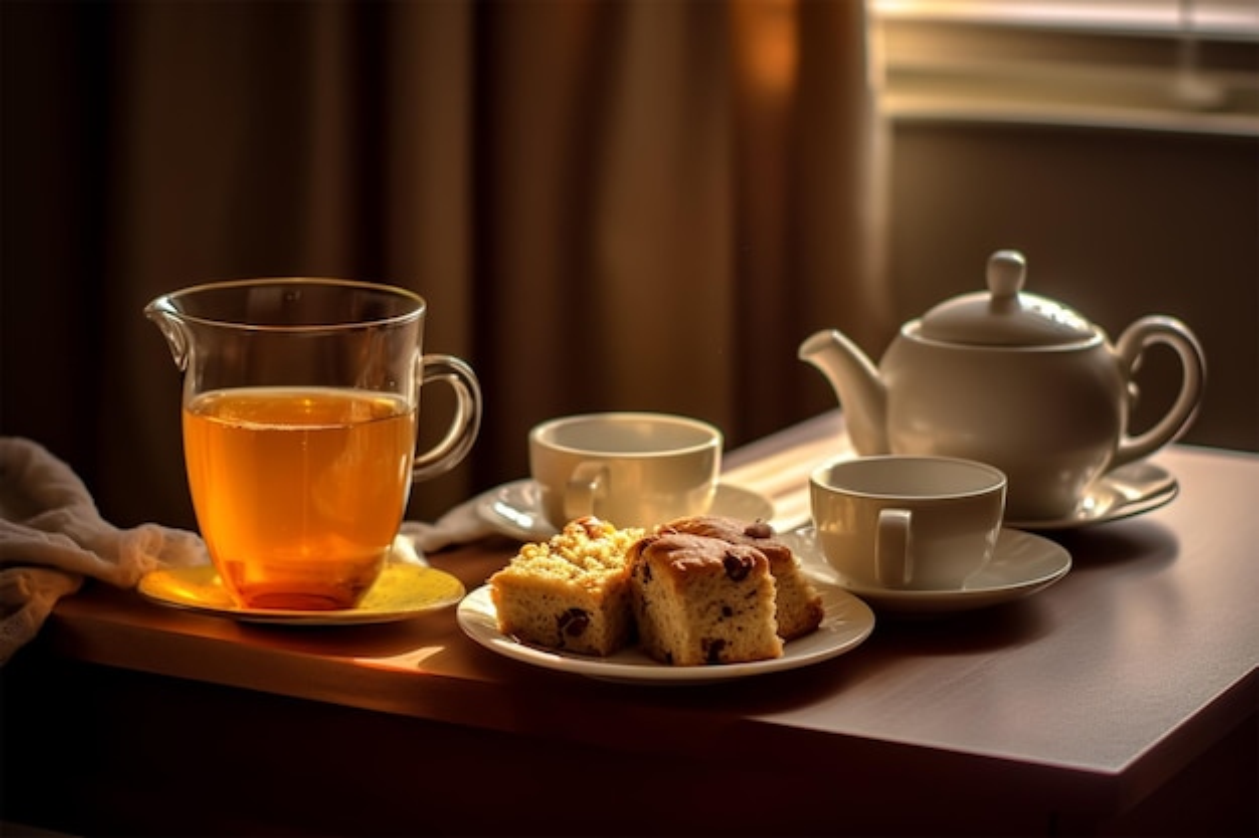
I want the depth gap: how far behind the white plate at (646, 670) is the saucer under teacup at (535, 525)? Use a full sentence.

The saucer under teacup at (535, 525) sits deeper in the scene than the white plate at (646, 670), by 0.25 metres.

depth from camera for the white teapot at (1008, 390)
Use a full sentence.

From the viewpoint of this photo, the white teapot at (1008, 390) is 1.42 metres away.

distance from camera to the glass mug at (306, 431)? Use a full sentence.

From the viewpoint of this photo, the glass mug at (306, 431) is 1.23 metres away.

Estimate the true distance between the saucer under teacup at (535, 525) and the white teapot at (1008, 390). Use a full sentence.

The distance of the saucer under teacup at (535, 525) from the white teapot at (1008, 390) is about 0.25 metres.

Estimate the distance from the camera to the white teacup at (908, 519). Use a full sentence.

From the viewpoint of this photo, the white teacup at (908, 519) is 1.26 metres away.

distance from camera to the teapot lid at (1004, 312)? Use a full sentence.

The depth of the teapot lid at (1004, 312) is 1.45 metres.

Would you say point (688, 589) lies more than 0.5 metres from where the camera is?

Yep

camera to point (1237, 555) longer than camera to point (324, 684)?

Yep

